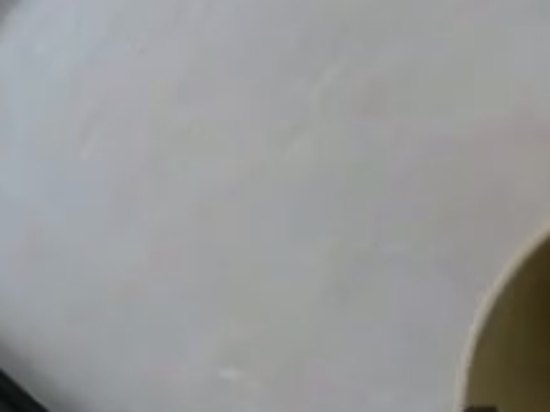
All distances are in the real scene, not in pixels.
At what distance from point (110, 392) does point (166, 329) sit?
1.30 inches

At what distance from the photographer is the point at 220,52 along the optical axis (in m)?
0.280

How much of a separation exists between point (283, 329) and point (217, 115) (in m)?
0.072

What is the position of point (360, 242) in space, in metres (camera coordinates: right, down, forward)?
(0.028, 0.012, 0.268)

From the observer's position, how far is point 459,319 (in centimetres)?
25.7

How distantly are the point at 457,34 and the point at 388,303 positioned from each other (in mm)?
87

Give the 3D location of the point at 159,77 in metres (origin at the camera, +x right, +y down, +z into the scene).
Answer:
(-0.035, -0.040, 0.288)

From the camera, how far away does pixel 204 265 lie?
0.947ft

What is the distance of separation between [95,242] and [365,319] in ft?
0.317

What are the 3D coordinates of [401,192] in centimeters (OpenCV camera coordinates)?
(4.0, -0.5, 26.2)

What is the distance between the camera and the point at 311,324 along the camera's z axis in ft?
0.907

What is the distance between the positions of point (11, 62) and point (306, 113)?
0.336 ft

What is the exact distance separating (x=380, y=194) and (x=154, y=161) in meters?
0.077

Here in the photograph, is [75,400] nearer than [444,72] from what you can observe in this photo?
No

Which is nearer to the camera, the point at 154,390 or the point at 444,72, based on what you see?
the point at 444,72

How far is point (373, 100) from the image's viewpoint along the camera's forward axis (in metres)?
0.263

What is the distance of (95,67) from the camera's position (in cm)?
29.6

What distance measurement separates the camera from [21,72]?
30.6cm

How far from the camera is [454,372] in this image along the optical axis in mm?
259

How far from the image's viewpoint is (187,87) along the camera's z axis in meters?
0.285

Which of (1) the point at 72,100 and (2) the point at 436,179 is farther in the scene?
(1) the point at 72,100
